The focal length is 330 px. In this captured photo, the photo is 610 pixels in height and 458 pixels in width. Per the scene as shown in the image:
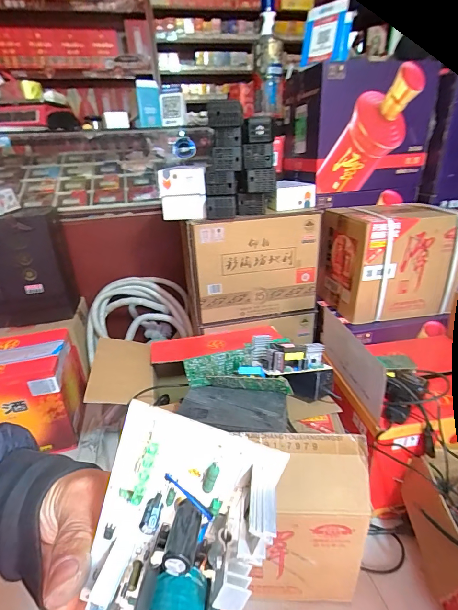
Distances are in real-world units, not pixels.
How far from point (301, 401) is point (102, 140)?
204.1cm

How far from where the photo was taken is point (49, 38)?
5.868 ft

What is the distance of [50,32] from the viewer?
5.768 feet

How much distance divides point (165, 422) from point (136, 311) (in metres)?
1.261

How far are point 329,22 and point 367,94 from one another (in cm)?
25.5

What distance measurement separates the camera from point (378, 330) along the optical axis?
922mm

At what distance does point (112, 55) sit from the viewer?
1902 millimetres

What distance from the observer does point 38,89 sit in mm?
1088

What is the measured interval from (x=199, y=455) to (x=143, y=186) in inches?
51.10

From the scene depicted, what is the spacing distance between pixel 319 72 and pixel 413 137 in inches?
13.67

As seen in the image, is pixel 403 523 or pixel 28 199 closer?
pixel 403 523

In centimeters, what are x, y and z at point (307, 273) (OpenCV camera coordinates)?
(23.9, -9.5, 100.4)

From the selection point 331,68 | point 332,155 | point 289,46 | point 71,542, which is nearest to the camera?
point 71,542

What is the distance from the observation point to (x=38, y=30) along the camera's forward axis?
5.748ft

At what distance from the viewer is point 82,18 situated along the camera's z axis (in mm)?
1773

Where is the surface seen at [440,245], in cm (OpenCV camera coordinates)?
(55.3, -15.6, 86.4)

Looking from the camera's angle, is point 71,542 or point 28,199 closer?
point 71,542

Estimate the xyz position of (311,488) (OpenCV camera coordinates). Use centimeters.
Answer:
(12.7, 28.3, 51.0)

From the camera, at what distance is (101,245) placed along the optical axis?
1.282 m

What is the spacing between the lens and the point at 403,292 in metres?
0.910

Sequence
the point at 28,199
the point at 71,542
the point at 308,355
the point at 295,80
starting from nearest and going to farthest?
the point at 71,542
the point at 308,355
the point at 295,80
the point at 28,199

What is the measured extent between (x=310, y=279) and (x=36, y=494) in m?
0.906

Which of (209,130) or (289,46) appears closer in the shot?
(209,130)
